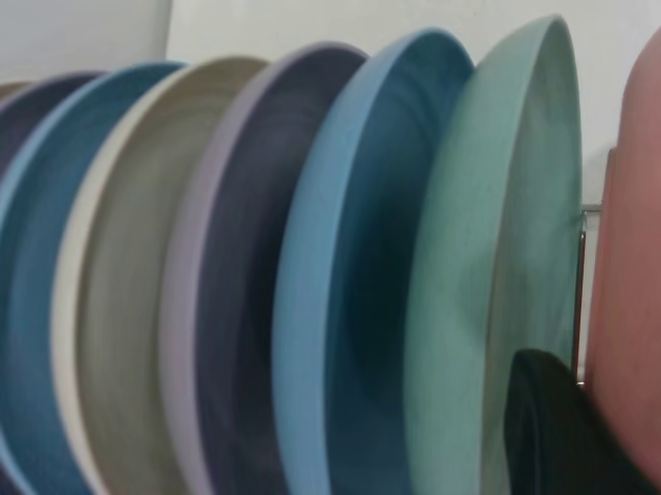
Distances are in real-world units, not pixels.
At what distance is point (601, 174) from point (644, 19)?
0.258 feet

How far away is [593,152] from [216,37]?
0.814 ft

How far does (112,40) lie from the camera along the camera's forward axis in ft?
1.458

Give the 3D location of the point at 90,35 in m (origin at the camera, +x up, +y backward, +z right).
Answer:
(0.153, -0.445, -0.172)

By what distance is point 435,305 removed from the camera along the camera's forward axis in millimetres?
149

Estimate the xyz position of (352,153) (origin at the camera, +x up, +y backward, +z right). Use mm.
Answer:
(26, -161, 4)

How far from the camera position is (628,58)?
31.6 centimetres

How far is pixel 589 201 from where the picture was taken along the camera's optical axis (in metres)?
0.323

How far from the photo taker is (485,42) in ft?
1.138

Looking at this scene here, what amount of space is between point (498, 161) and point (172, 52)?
0.339m

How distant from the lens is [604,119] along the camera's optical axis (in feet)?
1.049

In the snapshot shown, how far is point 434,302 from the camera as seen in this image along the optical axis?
0.491 feet

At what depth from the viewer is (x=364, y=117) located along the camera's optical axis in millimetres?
169

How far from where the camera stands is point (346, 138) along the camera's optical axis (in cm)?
16.7

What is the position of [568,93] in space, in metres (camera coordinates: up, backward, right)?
(0.063, -0.248, 0.090)
